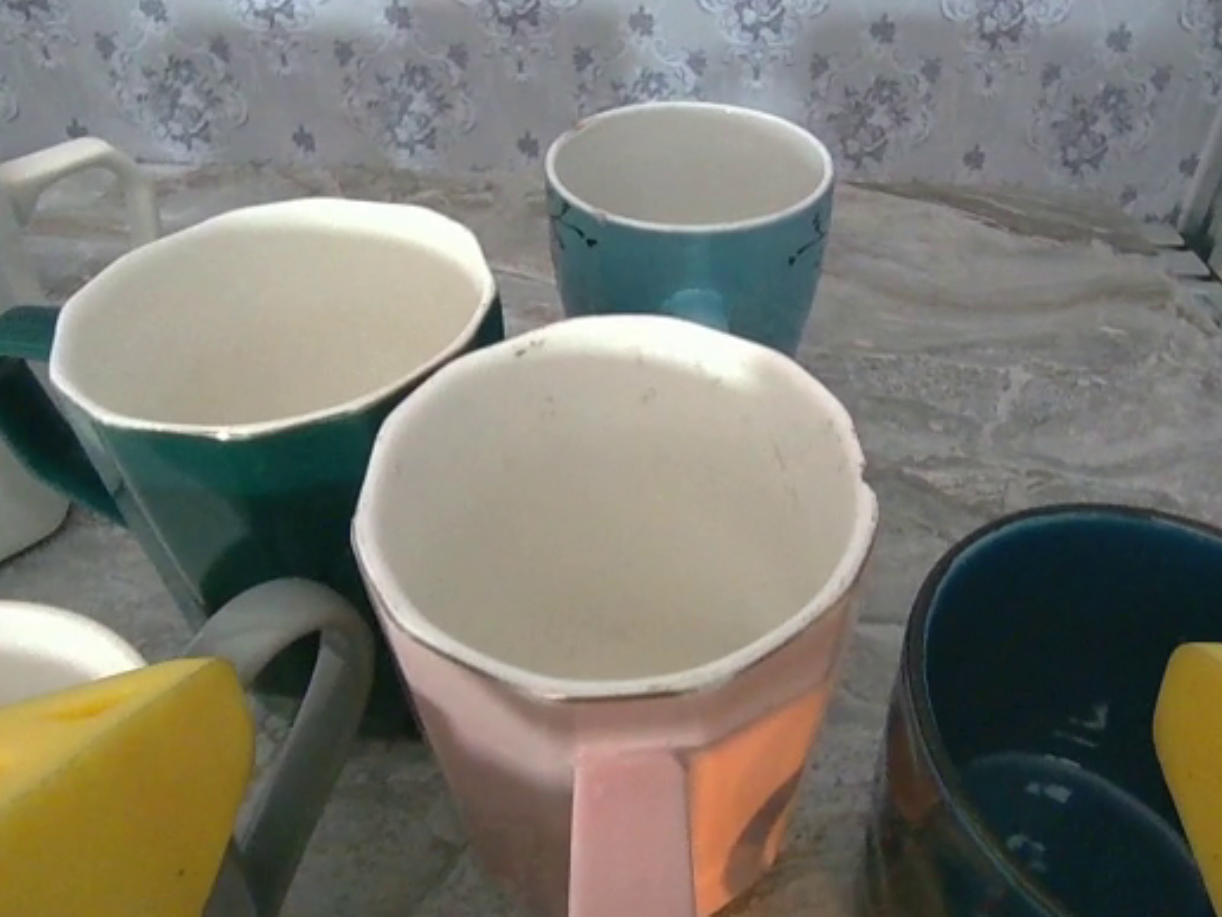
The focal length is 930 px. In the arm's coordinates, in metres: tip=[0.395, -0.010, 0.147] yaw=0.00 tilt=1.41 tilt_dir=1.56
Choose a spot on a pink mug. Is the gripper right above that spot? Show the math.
Pink mug: pixel (612, 560)
Where the gripper would land: (697, 865)
Error right in the picture ≈ -0.016 m
Error up in the picture ≈ 0.074 m
Picture right, in the arm's axes = (cos(yaw), sin(yaw)) = (cos(0.00), sin(0.00)) = (1.000, 0.000)
Picture up, in the arm's axes = (-sin(yaw), cos(yaw)) = (0.000, 1.000)
Move = error right × picture right + error up × picture up = -0.016 × (1.000, 0.000) + 0.074 × (0.000, 1.000) = (-0.016, 0.074) m
Target = tip + move = (0.395, -0.010) + (-0.016, 0.074) = (0.379, 0.064) m
Length of the move = √((-0.016)² + 0.074²) = 0.076 m
Lined up (within 0.02 m)? 0.076 ≥ 0.02, so no
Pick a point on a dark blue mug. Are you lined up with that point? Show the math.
Dark blue mug: pixel (1118, 704)
Where the gripper would land: (697, 865)
Error right in the picture ≈ 0.096 m
Error up in the picture ≈ 0.066 m
Picture right, in the arm's axes = (cos(yaw), sin(yaw)) = (cos(0.00), sin(0.00)) = (1.000, 0.000)
Picture up, in the arm's axes = (-sin(yaw), cos(yaw)) = (0.000, 1.000)
Move = error right × picture right + error up × picture up = 0.096 × (1.000, 0.000) + 0.066 × (0.000, 1.000) = (0.096, 0.066) m
Target = tip + move = (0.395, -0.010) + (0.096, 0.066) = (0.491, 0.056) m
Length of the move = √(0.096² + 0.066²) = 0.116 m
Lined up (within 0.02 m)? 0.116 ≥ 0.02, so no
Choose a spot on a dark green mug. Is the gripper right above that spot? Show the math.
Dark green mug: pixel (266, 396)
Where the gripper would land: (697, 865)
Error right in the picture ≈ -0.095 m
Error up in the picture ≈ 0.108 m
Picture right, in the arm's axes = (cos(yaw), sin(yaw)) = (cos(0.00), sin(0.00)) = (1.000, 0.000)
Picture up, in the arm's axes = (-sin(yaw), cos(yaw)) = (0.000, 1.000)
Move = error right × picture right + error up × picture up = -0.095 × (1.000, 0.000) + 0.108 × (0.000, 1.000) = (-0.095, 0.108) m
Target = tip + move = (0.395, -0.010) + (-0.095, 0.108) = (0.300, 0.098) m
Length of the move = √((-0.095)² + 0.108²) = 0.144 m
Lined up (within 0.02 m)? 0.144 ≥ 0.02, so no
